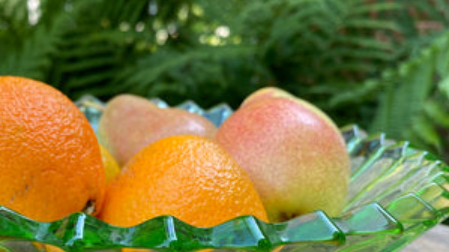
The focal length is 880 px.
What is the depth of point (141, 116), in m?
0.544
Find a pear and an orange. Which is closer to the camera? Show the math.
Pear: pixel (289, 153), depth ≈ 47.0 cm
Orange: pixel (9, 150), depth ≈ 41.0 cm
Compare the depths: 41.0 < 47.0
Answer: orange
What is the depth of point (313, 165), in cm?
46.6
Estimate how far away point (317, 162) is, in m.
0.468
